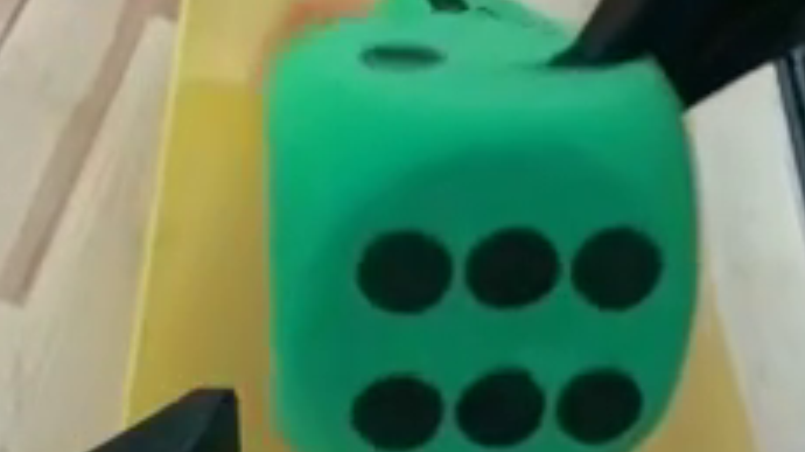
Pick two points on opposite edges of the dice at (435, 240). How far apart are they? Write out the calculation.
Real size ~ 7.7 cm
Opposite edges: (271, 240), (694, 240)
Apparent size = 694 - 271 = 423 px
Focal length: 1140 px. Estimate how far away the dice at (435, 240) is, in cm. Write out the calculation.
Distance = focal length * real size / apparent size = 1140 * 7.7 / 423 = 20.8 cm
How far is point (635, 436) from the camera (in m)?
0.223
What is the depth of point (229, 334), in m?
0.373
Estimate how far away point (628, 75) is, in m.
0.214
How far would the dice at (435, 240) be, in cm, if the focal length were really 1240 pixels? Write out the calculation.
Distance = focal length * real size / apparent size = 1240 * 7.7 / 423 = 22.6 cm
